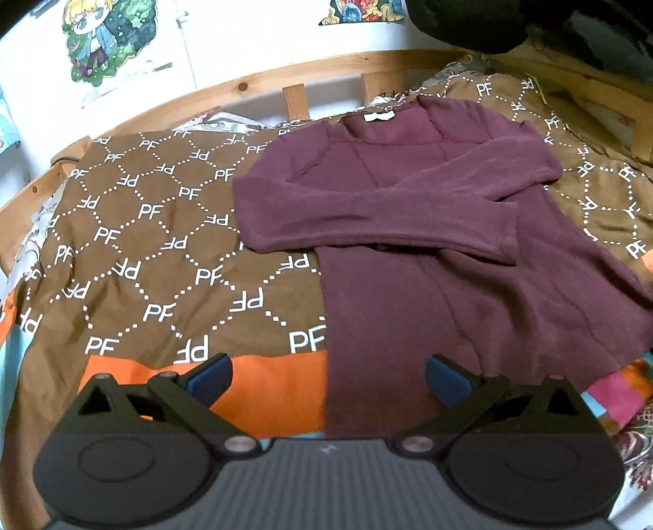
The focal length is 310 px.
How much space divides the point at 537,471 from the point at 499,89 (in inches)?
24.62

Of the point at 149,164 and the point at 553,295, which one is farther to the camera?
the point at 149,164

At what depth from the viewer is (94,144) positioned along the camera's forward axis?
1.207 feet

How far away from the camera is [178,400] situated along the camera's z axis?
7.6cm

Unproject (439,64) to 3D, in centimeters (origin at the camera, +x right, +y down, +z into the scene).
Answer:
(28.0, -56.1, 58.6)

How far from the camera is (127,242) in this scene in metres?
0.309

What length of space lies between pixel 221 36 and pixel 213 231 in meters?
0.506

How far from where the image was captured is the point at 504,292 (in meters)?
0.213

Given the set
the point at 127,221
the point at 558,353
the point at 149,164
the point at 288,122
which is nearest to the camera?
the point at 558,353

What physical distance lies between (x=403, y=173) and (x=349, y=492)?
1.306ft

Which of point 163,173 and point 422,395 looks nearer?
point 422,395

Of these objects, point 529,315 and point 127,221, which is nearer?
point 529,315

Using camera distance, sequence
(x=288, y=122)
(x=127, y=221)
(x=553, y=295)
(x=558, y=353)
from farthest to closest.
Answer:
(x=288, y=122) > (x=127, y=221) > (x=553, y=295) > (x=558, y=353)

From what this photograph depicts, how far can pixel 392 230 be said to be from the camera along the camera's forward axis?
30.1cm

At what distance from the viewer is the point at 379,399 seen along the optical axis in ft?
0.608

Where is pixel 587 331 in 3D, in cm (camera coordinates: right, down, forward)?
(20.5, 3.8, 17.3)

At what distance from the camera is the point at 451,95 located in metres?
0.448

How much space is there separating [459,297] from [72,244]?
42.4 centimetres

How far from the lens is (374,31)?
551 mm

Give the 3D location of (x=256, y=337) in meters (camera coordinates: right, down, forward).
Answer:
(-0.063, 0.046, 0.252)

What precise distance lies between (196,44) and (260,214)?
1.664 ft

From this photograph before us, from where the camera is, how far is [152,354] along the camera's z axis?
0.231 m

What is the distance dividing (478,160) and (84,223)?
551 millimetres
